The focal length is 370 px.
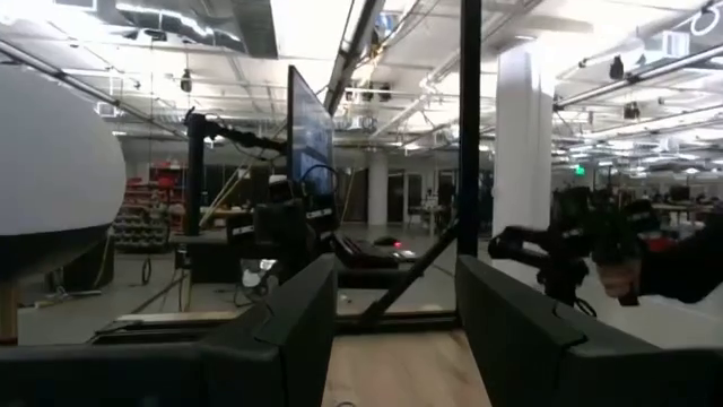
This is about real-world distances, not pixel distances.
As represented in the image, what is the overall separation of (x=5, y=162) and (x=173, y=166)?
452.3 cm

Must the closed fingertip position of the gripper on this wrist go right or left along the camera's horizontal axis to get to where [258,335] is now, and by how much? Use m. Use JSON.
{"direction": "left", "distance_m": 0.028}

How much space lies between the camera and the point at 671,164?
4553 millimetres

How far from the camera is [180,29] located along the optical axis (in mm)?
3177

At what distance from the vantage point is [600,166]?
465.0cm

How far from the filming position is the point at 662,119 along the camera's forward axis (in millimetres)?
4455

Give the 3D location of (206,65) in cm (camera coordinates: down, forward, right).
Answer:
(-165.2, 423.4, -184.6)

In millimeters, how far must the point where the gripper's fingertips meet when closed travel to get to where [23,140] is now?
376

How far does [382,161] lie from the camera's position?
180.68 inches

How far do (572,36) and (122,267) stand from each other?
15.898 feet

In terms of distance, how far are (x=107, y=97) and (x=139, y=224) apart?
164.1 centimetres

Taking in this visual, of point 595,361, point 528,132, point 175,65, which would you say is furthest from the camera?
point 175,65

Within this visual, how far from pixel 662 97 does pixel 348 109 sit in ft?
12.617

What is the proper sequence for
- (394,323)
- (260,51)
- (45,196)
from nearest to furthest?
1. (45,196)
2. (394,323)
3. (260,51)

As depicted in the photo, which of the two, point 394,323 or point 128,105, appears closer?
point 394,323

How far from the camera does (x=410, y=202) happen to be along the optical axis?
4.621m

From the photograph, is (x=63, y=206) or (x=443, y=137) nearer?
(x=63, y=206)

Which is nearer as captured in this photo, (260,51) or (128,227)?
(260,51)

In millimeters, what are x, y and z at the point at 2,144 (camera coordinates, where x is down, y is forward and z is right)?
(-52, 302, -302)

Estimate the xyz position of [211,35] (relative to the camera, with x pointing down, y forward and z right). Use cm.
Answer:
(-153.7, 326.0, -137.2)

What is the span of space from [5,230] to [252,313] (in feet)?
1.167

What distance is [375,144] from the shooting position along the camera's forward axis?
15.060 feet

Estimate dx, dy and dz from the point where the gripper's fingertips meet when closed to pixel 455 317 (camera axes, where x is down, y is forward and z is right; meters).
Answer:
(0.186, 0.571, 0.160)

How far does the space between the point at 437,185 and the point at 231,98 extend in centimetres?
279.2

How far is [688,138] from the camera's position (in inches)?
177.77

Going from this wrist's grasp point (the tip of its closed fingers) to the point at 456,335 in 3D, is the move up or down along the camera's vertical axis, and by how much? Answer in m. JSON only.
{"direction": "down", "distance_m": 0.196}

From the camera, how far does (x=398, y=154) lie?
15.043 feet
